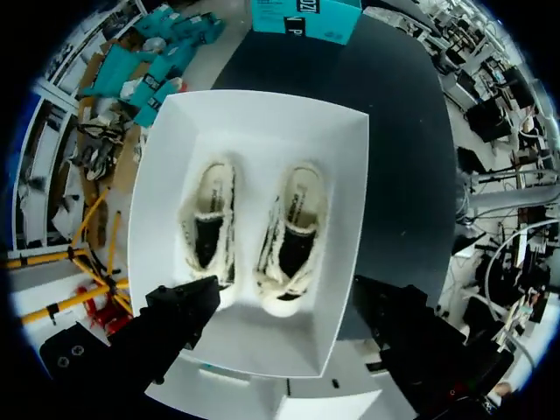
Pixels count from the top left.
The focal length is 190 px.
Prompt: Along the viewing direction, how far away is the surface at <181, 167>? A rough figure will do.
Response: Estimated at 12 in.

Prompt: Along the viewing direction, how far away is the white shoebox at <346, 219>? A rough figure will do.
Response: Estimated at 10 in.

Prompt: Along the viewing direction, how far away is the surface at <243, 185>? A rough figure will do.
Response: Estimated at 13 in.

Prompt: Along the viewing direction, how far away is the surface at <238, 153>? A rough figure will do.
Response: Estimated at 13 in.

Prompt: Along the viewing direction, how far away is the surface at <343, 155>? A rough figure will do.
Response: Estimated at 12 in.

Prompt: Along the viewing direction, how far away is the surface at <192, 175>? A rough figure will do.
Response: Estimated at 13 in.

